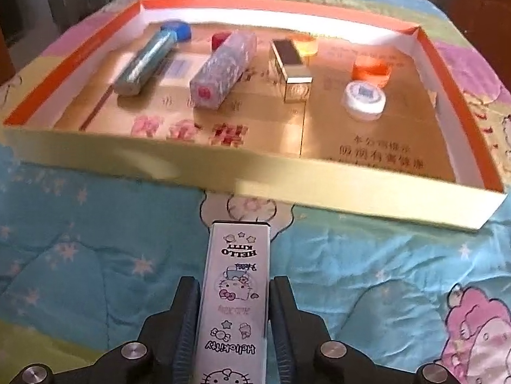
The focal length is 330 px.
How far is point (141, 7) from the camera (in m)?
0.312
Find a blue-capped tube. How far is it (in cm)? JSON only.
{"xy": [148, 62], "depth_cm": 23.8}
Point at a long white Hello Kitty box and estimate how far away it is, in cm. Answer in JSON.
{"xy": [232, 327], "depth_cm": 10.9}
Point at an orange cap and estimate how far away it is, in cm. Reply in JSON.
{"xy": [371, 70], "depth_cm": 23.4}
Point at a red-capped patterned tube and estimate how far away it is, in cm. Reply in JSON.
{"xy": [224, 76], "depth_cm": 21.0}
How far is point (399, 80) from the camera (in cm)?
24.3
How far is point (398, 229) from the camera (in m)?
0.156
